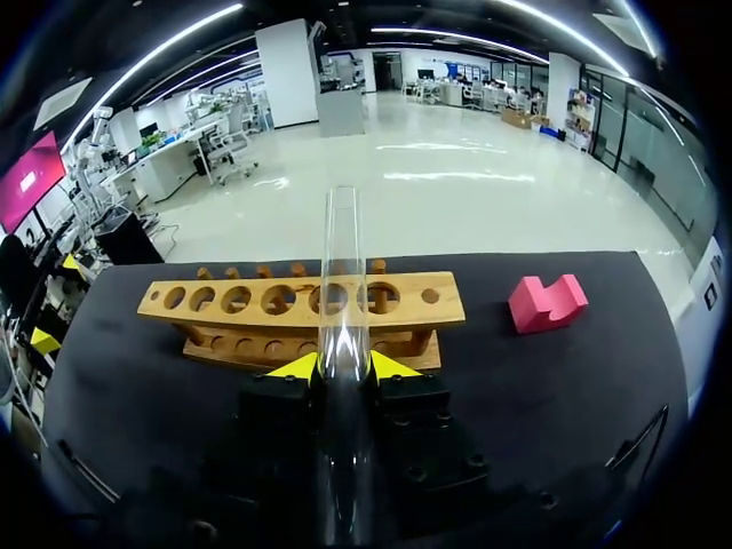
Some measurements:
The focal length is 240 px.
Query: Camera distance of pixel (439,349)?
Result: 0.6 ft
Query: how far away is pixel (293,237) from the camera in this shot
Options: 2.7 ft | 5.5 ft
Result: 5.5 ft
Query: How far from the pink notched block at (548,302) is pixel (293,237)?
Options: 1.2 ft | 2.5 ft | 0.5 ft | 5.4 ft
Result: 5.4 ft
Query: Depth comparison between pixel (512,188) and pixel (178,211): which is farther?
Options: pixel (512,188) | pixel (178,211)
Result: pixel (178,211)
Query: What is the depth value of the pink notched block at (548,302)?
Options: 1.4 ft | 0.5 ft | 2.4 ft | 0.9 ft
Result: 0.5 ft
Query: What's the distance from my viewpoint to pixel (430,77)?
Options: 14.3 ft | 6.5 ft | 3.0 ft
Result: 14.3 ft
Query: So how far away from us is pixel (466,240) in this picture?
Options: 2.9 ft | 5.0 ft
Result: 5.0 ft
